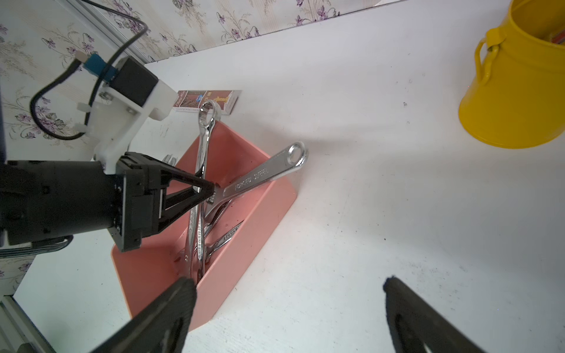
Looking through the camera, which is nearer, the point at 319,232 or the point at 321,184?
the point at 319,232

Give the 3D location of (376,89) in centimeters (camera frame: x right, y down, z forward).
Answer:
(14.7, -12.6, 31.0)

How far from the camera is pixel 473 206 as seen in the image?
8.37 inches

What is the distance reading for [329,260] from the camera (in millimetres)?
246

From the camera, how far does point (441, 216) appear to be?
8.65 inches

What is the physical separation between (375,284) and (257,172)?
0.580 feet

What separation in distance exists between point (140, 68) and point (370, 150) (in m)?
0.274

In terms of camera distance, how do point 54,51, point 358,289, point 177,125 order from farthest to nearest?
point 54,51, point 177,125, point 358,289

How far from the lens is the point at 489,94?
0.646ft

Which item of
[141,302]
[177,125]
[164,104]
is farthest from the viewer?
[177,125]

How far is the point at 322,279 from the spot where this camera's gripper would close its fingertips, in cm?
16.7

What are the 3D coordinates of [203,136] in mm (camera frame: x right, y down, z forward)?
(-108, -50, 268)

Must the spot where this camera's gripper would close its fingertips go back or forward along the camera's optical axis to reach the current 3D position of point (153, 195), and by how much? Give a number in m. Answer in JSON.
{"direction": "forward", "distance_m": 0.087}

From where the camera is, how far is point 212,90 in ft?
1.502

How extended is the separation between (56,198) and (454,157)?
387 mm

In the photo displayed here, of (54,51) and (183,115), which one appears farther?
(54,51)

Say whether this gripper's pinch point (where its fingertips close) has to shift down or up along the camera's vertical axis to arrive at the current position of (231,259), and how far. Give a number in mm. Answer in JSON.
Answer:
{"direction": "down", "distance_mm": 42}

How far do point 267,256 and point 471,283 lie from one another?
22.1 cm

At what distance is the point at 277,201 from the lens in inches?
10.02

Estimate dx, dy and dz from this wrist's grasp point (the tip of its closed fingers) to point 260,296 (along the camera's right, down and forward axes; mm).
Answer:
(-31, 98, 166)

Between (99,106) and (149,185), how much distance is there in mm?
75

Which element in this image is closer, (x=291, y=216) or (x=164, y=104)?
(x=164, y=104)

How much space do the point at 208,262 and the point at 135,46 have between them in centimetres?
77.0

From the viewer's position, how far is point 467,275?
195 millimetres

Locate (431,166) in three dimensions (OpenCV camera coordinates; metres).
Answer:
(0.181, -0.011, 0.241)

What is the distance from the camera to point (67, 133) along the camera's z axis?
1.917 feet

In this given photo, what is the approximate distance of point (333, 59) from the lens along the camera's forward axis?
0.369m
